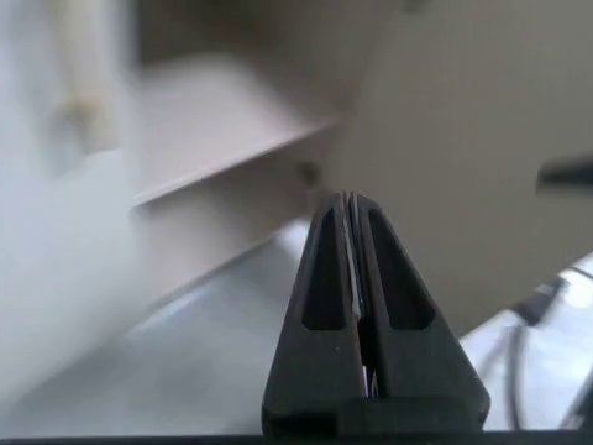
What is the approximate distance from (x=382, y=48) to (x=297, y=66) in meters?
0.19

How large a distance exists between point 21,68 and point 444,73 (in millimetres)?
464

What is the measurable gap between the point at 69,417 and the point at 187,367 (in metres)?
0.20

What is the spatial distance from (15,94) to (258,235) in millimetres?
589

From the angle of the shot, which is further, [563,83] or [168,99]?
[168,99]

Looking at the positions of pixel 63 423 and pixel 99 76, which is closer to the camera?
pixel 99 76

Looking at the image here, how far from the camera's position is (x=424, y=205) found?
65.5 centimetres

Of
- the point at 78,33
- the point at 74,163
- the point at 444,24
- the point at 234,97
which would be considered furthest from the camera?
the point at 234,97

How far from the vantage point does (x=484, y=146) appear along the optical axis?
1.774 feet

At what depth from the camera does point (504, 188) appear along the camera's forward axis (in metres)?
0.54

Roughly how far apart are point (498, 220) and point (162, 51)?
0.60m

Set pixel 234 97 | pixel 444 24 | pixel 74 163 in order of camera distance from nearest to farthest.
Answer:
1. pixel 74 163
2. pixel 444 24
3. pixel 234 97

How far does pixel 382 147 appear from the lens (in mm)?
650

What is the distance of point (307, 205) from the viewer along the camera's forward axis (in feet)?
2.79

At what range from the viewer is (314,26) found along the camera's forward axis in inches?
25.30

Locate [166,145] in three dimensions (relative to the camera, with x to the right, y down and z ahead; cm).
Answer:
(-17.6, -10.5, 55.7)

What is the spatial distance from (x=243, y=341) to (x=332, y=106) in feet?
1.61

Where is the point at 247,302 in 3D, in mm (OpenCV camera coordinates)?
(-104, 170, 867)

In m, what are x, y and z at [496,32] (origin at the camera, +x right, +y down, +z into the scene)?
(0.236, -0.224, 0.462)

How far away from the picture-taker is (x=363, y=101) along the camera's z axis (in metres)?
0.63

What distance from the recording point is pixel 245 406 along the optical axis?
0.77m

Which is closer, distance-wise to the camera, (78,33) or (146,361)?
(78,33)

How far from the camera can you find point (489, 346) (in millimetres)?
947
